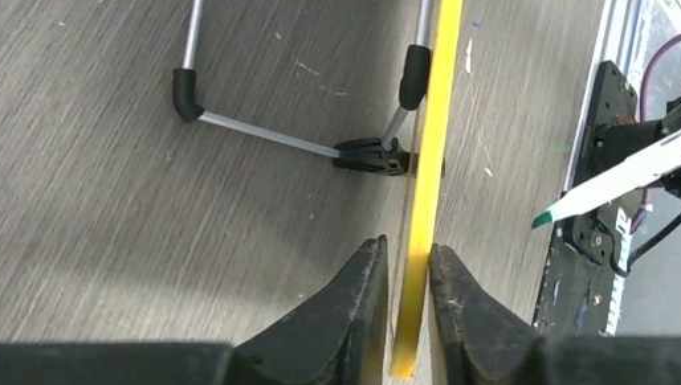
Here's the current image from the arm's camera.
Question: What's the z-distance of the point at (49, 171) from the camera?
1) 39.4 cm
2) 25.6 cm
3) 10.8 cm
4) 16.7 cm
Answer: 2)

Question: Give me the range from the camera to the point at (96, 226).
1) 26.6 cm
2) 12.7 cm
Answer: 1)

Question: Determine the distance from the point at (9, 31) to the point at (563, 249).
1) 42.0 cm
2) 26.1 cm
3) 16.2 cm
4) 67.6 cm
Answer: 1)

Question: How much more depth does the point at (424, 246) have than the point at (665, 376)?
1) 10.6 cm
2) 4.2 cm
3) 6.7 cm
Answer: 1)

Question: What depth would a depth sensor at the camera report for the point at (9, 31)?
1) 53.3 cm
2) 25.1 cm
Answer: 2)

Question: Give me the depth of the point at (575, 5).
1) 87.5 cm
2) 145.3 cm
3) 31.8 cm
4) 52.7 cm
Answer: 4)

